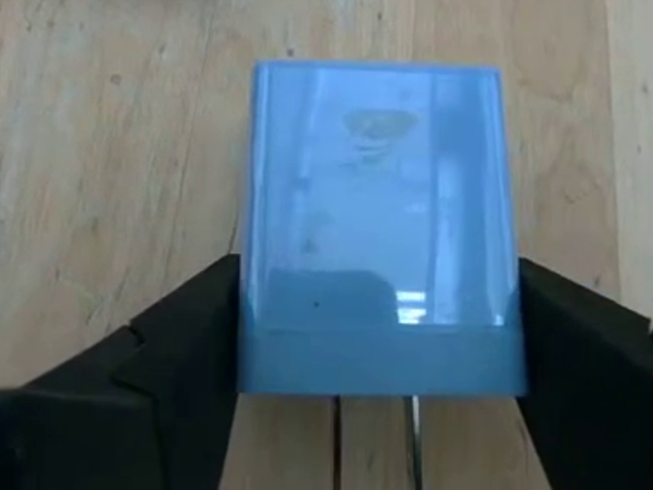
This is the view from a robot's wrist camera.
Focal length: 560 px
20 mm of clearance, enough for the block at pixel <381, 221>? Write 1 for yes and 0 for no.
0
